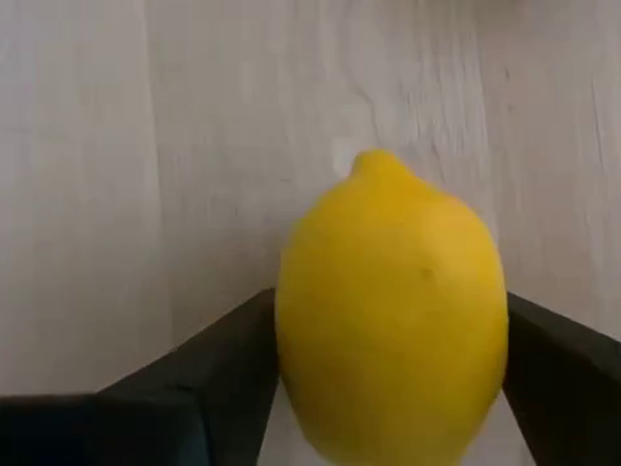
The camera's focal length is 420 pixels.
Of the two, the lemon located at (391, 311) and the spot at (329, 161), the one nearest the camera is the lemon located at (391, 311).
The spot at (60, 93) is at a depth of 116 millimeters.
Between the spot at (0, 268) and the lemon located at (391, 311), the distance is 100 millimeters.
